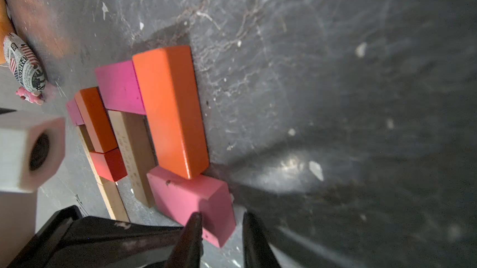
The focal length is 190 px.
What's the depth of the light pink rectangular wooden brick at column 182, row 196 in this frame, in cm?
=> I'd estimate 10 centimetres.
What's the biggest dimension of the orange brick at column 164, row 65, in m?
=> around 0.06 metres
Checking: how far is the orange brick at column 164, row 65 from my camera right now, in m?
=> It's 0.08 metres away.
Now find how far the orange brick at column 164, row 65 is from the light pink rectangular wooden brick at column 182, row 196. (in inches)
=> It comes to 3 inches.
